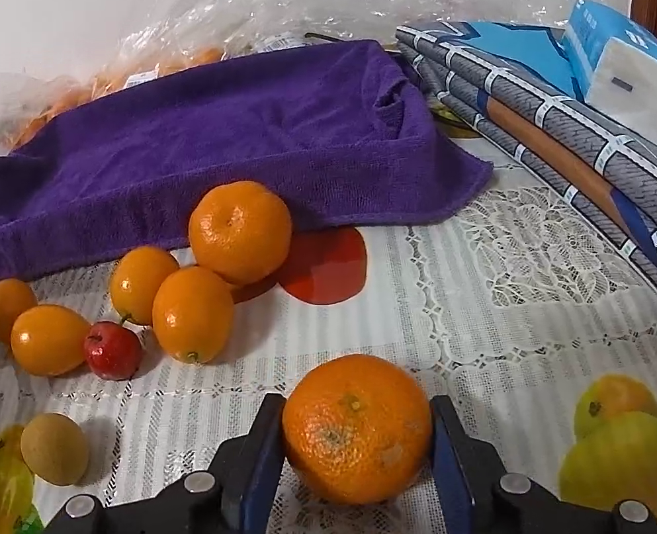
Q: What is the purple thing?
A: A cloth towel
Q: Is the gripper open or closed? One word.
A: Open
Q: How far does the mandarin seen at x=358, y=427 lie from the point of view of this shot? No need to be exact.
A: 91 millimetres
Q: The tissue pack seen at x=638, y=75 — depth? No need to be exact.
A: 180 millimetres
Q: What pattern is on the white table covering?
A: Stripes and floral lace
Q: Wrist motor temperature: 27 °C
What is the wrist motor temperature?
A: The wrist motor temperature is 27 °C.
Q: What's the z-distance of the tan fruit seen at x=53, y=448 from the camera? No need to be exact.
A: 109 millimetres
